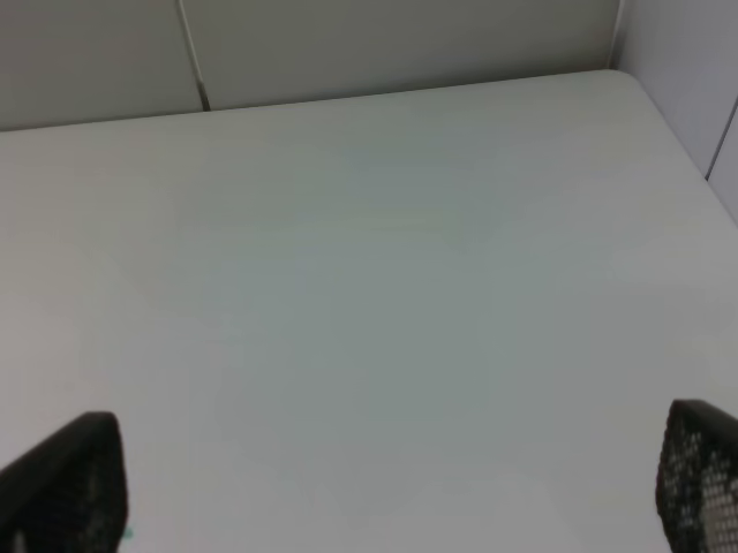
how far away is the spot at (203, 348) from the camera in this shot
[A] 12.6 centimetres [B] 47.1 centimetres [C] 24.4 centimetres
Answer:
[B] 47.1 centimetres
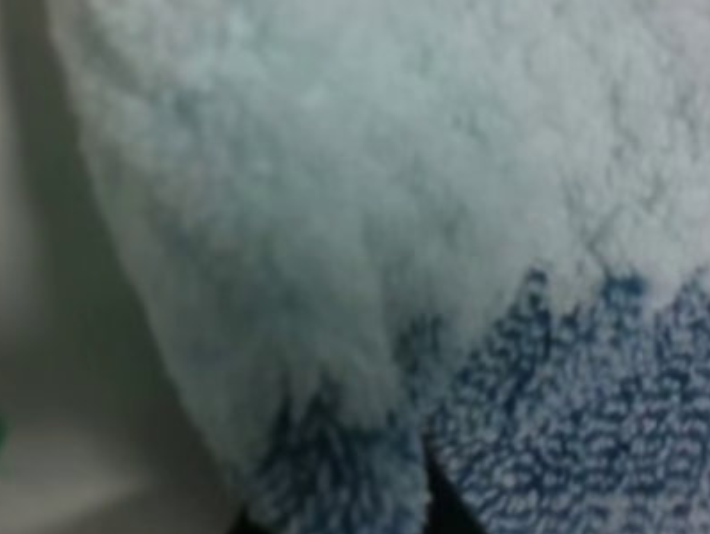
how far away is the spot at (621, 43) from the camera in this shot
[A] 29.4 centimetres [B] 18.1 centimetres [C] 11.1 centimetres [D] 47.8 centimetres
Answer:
[C] 11.1 centimetres
